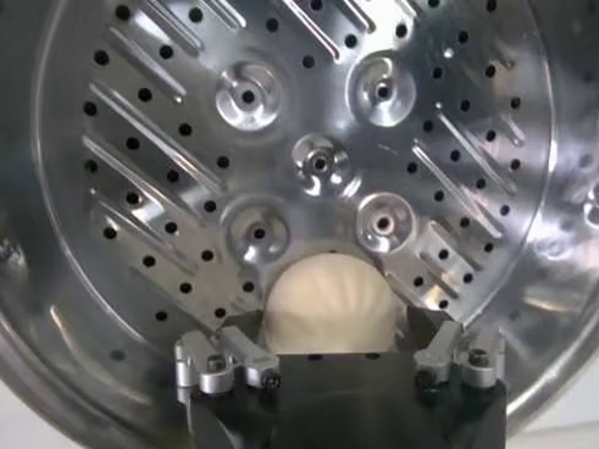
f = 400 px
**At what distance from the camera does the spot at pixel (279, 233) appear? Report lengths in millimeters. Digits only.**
229

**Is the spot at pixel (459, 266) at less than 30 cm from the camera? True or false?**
True

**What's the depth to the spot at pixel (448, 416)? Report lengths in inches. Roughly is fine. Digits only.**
5

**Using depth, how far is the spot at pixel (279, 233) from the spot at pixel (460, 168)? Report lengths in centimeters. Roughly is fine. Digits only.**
11

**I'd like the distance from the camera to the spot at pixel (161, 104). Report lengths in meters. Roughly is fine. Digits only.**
0.21

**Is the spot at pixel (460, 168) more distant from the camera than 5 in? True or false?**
True

